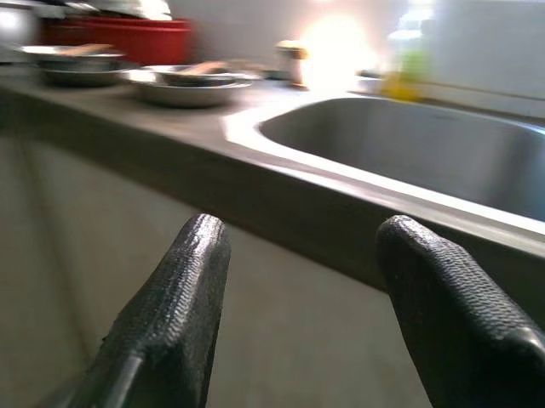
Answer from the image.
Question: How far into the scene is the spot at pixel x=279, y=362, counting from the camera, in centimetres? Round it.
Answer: Depth: 46 cm.

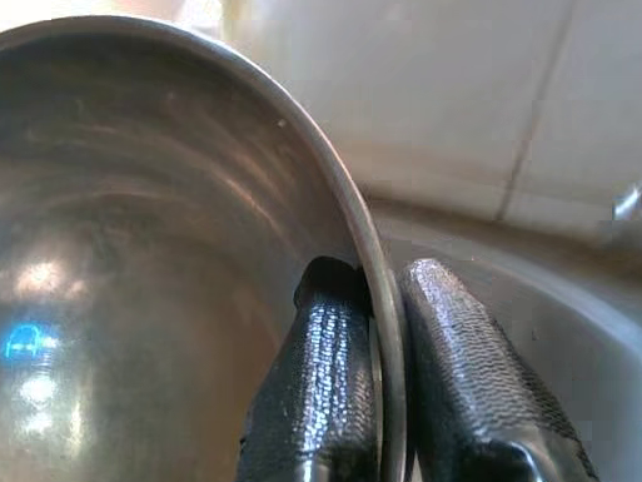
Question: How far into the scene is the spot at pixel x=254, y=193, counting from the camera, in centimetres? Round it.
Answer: Depth: 12 cm.

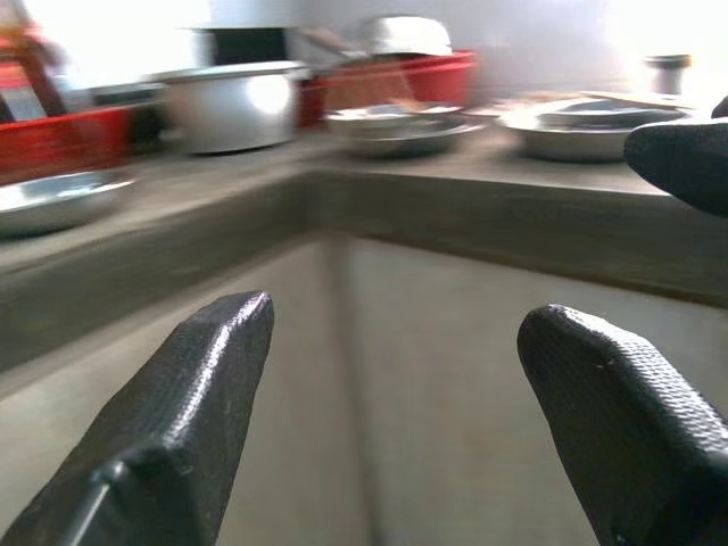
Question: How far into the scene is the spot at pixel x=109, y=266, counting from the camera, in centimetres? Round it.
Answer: Depth: 40 cm.

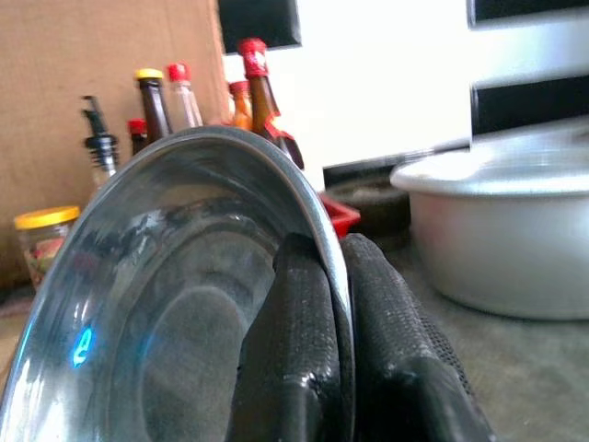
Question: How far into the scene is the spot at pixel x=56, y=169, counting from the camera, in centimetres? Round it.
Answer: Depth: 55 cm.

